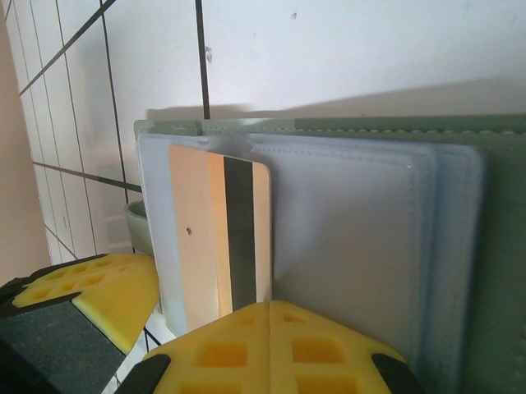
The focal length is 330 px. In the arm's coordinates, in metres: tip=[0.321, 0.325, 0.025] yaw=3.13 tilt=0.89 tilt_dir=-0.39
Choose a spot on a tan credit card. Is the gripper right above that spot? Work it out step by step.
Tan credit card: pixel (197, 237)
Spot straight below the gripper: (298, 306)
Gap right in the image ≈ -0.033 m
Gap up in the image ≈ 0.019 m
Image right, in the arm's axes = (cos(yaw), sin(yaw)) = (cos(3.13), sin(3.13)) = (-1.000, 0.012)
Image up, in the arm's axes = (-sin(yaw), cos(yaw)) = (-0.012, -1.000)
Move = gap right × image right + gap up × image up = -0.033 × (-1.000, 0.012) + 0.019 × (-0.012, -1.000) = (0.033, -0.019) m
Target = tip + move = (0.321, 0.325) + (0.033, -0.019) = (0.354, 0.306) m
Distance to move = √(0.033² + (-0.019)²) = 0.038 m
Lined up (within 0.02 m)? 0.038 ≥ 0.02, so no
